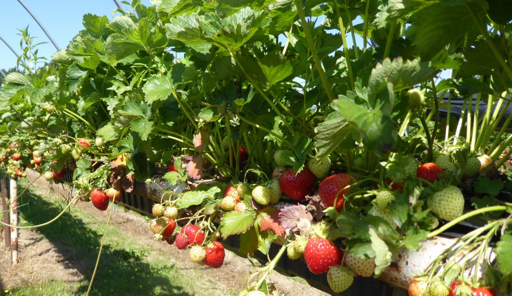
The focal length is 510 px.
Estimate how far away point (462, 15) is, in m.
0.42
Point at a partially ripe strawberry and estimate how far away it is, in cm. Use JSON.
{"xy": [321, 255], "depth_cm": 47.8}
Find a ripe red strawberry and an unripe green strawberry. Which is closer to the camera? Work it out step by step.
Ripe red strawberry: pixel (335, 190), depth ≈ 51.4 cm
Unripe green strawberry: pixel (447, 203), depth ≈ 44.9 cm
Depths: 44.9 < 51.4
Answer: unripe green strawberry
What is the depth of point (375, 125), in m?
0.40
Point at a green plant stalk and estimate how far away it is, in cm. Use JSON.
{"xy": [464, 217], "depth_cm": 42.5}
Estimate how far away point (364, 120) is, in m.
0.40
